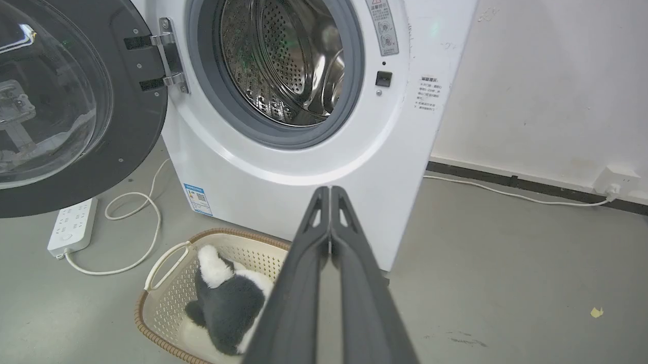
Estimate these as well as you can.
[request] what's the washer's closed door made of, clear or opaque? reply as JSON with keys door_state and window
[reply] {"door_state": "open, not closed", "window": "clear"}
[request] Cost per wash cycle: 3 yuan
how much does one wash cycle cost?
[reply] One wash cycle costs 3 yuan.
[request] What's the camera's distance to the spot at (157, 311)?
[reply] Close to 45.9 cm.
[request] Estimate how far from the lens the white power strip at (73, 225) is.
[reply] Looks like 71.3 cm.
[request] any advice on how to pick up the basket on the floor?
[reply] Grip it by its handle and lift slowly, keeping it level so the contents don't tip out.
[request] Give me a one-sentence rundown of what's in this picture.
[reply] A gripper points toward a white front-loading washing machine with its door open, with a basket holding a dark grey and white fluffy item and a white power strip on the grey floor.
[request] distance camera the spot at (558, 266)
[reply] Around 66.9 cm.
